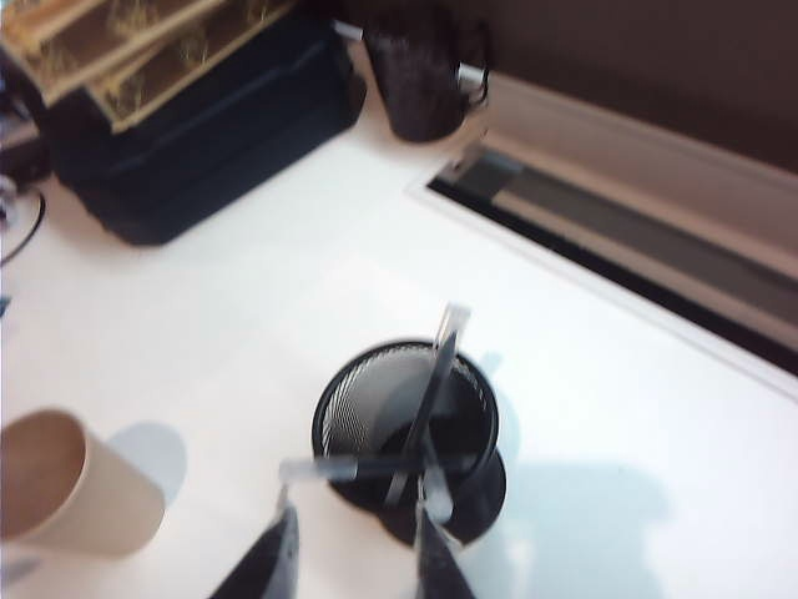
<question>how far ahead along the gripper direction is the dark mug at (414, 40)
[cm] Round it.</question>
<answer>Roughly 45cm.</answer>
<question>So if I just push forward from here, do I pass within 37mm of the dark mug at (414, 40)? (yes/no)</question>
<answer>Yes</answer>
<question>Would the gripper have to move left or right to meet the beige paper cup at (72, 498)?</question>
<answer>Hmm, left.</answer>
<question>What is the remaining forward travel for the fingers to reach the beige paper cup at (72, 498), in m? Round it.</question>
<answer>0.13m in the pointing direction.</answer>
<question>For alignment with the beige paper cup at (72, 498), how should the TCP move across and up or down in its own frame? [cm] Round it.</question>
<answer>Move the gripper 16cm to the left and 15cm down.</answer>
